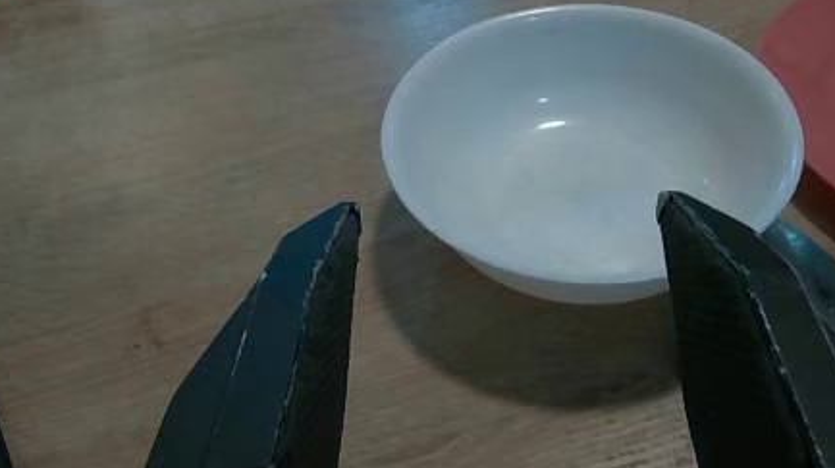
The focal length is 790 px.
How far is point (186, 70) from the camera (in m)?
0.425
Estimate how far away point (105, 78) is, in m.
0.429
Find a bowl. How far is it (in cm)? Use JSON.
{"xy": [538, 130], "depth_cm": 33.6}
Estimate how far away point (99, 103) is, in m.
0.412
